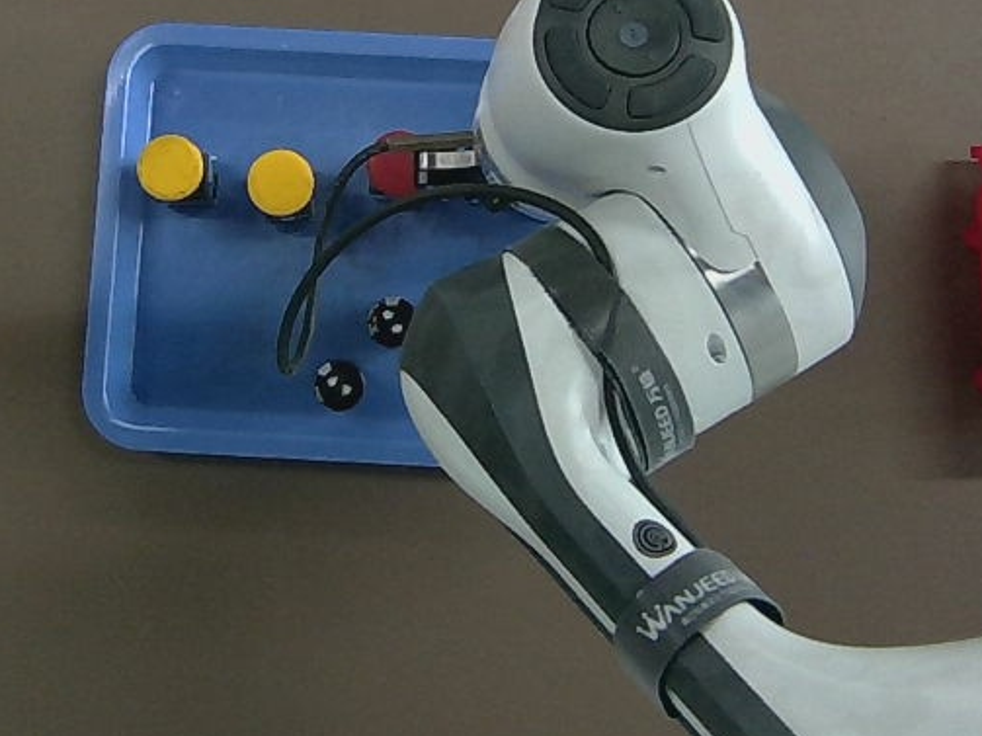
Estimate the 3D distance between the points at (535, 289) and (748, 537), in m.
0.435
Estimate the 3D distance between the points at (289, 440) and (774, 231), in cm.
41.4
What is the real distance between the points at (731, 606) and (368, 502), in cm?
44.5
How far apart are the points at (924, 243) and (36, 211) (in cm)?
56.5
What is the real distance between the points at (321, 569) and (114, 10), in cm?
38.1
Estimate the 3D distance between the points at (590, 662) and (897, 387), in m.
0.258
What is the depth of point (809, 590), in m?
0.827
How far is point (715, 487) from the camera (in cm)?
84.0
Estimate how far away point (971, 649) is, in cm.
38.6
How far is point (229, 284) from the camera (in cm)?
84.7
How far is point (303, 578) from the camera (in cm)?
83.0
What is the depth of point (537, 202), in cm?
58.4
